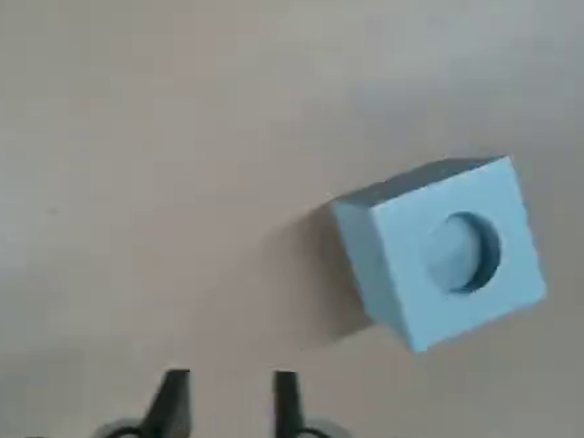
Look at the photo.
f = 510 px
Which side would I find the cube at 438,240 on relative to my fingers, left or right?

right

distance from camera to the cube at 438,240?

0.311 m

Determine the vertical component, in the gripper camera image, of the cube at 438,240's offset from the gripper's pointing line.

up: 0.025 m

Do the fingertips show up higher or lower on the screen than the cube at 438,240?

lower

